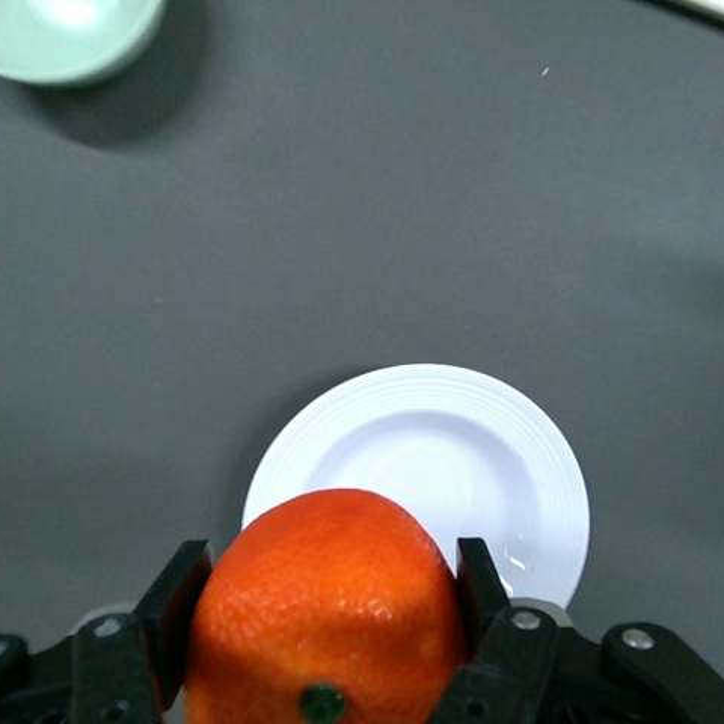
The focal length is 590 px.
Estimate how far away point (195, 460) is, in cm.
38.0
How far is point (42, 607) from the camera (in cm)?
38.4
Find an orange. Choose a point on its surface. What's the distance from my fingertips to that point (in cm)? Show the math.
Where the fingertips would meet: pixel (335, 589), depth ≈ 16.4 cm
Orange: pixel (326, 622), depth ≈ 11.6 cm
Forward = object depth − fingertip depth = 11.6 − 16.4 = -4.8 cm
Right of the fingertips ≈ 0.1 cm
Down from the fingertips ≈ -1.2 cm
Distance = √(forward² + right² + down²) = √((-4.8)² + 0.1² + (-1.2)²) = 4.9 cm
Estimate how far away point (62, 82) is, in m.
0.304
